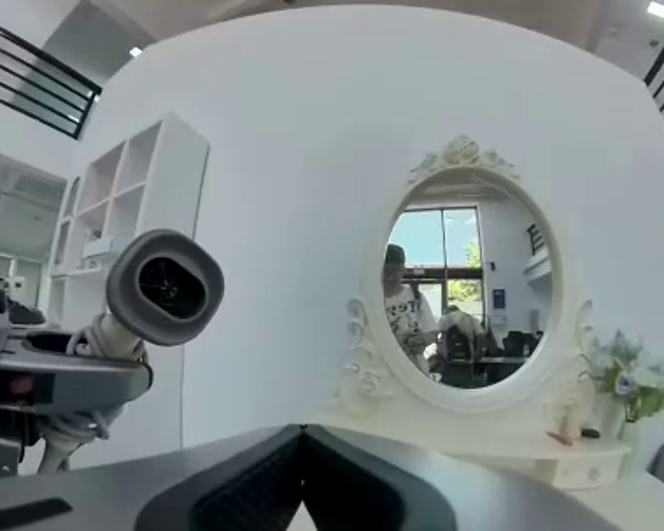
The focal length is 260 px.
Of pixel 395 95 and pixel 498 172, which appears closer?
pixel 498 172

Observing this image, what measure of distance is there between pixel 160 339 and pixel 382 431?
600 millimetres

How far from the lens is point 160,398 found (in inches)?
30.41

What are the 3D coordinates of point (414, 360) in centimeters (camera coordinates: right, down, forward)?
(21.5, 23.9, 64.7)

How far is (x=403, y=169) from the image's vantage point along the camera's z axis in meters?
0.76

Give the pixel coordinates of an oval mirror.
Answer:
[463, 284]

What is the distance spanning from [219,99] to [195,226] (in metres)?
0.70

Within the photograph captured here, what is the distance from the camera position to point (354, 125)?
848 mm

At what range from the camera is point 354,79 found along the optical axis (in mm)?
902

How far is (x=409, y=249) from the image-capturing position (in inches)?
28.44

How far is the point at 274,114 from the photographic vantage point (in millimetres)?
988

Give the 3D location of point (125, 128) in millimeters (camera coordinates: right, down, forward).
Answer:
(-1463, -1039, 1499)

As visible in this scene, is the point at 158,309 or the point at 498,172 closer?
the point at 158,309

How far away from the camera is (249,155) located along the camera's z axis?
3.213ft

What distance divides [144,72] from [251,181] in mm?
2006

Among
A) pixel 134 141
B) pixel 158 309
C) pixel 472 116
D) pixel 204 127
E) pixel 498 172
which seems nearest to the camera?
pixel 158 309

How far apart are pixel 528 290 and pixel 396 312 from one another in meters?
0.35

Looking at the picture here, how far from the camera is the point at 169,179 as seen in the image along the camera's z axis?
2.911 ft
